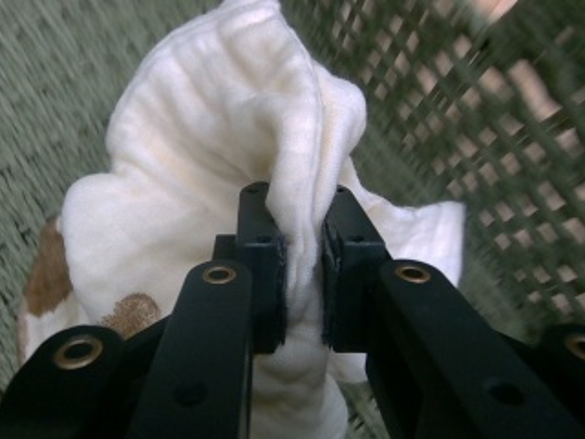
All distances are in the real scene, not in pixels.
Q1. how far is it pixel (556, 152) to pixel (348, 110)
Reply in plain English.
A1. I get 7.2 cm.

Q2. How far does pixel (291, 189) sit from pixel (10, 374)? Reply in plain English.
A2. I'd say 12.3 cm.

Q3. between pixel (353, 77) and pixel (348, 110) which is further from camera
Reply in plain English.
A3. Pixel (353, 77) is more distant.

